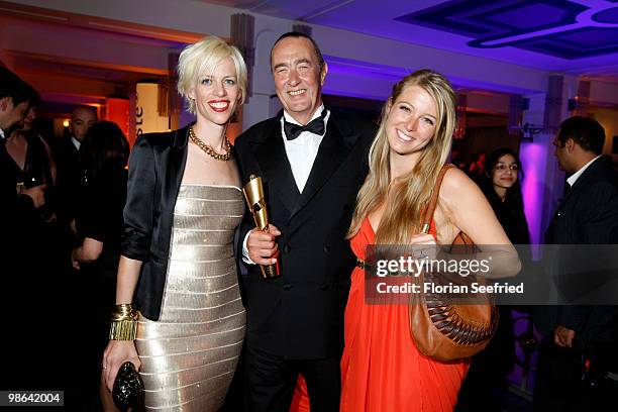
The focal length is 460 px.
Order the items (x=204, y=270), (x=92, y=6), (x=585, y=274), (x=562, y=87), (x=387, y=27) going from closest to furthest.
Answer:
(x=204, y=270) → (x=585, y=274) → (x=92, y=6) → (x=387, y=27) → (x=562, y=87)

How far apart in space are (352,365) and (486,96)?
12.7 metres

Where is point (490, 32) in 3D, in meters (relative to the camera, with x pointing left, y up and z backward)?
(-2.95, 2.82, -7.55)

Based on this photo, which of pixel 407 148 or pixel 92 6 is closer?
pixel 407 148

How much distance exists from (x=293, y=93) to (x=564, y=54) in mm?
8568

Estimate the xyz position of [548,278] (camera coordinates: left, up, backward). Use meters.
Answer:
(-1.88, -0.57, -3.64)

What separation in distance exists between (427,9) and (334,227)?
17.5 feet

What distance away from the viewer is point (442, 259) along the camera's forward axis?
1.89m

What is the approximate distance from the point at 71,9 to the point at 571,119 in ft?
18.0

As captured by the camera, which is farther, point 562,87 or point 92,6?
point 562,87

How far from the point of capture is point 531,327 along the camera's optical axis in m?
4.42

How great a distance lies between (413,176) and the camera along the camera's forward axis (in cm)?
202

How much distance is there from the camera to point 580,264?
321 cm

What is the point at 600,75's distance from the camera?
10.7 meters

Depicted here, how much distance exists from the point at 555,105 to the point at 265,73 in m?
7.30

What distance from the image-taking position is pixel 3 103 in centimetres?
324

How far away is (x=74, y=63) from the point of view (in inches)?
347

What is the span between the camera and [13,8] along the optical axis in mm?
5363

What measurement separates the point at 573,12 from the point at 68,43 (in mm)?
8241

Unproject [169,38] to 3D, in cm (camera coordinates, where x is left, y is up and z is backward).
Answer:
(199, 237, -660)

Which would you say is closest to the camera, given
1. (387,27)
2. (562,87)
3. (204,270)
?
(204,270)

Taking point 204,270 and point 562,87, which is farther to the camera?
point 562,87

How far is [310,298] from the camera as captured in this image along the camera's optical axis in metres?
2.13
